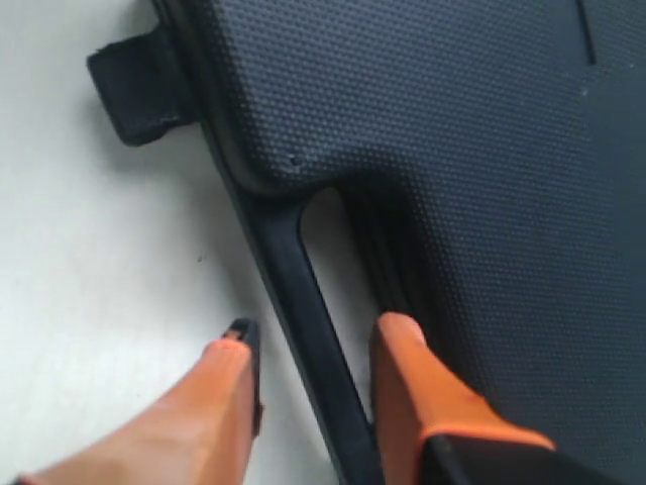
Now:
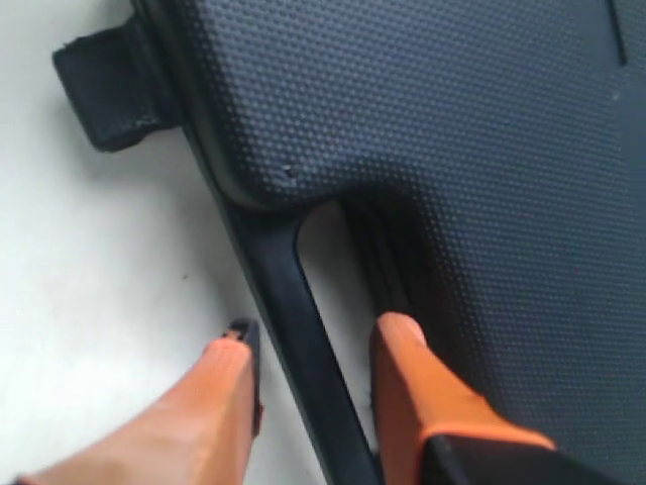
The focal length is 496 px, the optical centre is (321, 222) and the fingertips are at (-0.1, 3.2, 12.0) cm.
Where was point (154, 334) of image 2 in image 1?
[171, 315]
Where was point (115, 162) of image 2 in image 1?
[139, 156]
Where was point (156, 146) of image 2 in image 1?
[177, 141]
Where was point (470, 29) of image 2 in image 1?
[453, 34]
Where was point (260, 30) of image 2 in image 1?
[270, 37]
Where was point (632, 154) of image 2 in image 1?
[601, 146]
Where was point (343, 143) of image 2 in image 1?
[340, 135]
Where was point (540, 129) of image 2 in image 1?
[515, 122]
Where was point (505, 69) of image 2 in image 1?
[484, 68]
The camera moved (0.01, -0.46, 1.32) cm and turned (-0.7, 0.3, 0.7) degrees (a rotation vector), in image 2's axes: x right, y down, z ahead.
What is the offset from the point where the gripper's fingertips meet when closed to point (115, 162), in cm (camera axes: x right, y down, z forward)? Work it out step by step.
Same point in image 1: (139, 156)
Lens distortion: small
Corrected for the turn = (139, 156) rotated by (0.7, -0.3, -0.7) degrees = (135, 152)
Parallax in x = 135 - 115 = 20 px
Pixels from centre = 135 - 321 = -186 px
Depth = (focal length * move right - pixels from centre * move ahead) / parallax = (496 * 0.01 - (-186) * 1.32) / 20 = (4.96 - (-245.52)) / 20 = 250.48 / 20 = 12.5 cm
Right of the camera = (x - centre x) * depth / focal length = (115 - 321) * 12.5 / 496 = -5.2 cm
Down from the camera = (y - centre y) * depth / focal length = (162 - 222) * 12.5 / 496 = -1.5 cm
Offset = (right, down, depth) - fingertips = (-5.2, -1.5, 12.5) - (-0.1, 3.2, 12.0) = (-5.1, -4.7, 0.5) cm
Is that point where the fingertips would close? no
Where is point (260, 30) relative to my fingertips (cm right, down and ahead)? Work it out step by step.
Same point in image 1: (270, 37)
Lens distortion: small
Corrected for the turn = (270, 37) rotated by (0.7, -0.3, -0.7) degrees = (265, 31)
Parallax in x = 265 - 260 = 5 px, too small to triangulate
Depth ≈ 10.2 cm
Right of the camera = (x - centre x) * depth / focal length = (260 - 321) * 10.2 / 496 = -1.3 cm
Down from the camera = (y - centre y) * depth / focal length = (30 - 222) * 10.2 / 496 = -3.9 cm
Offset = (right, down, depth) - fingertips = (-1.3, -3.9, 10.2) - (-0.1, 3.2, 12.0) = (-1.2, -7.1, -1.8) cm
Is that point where the fingertips would close? no
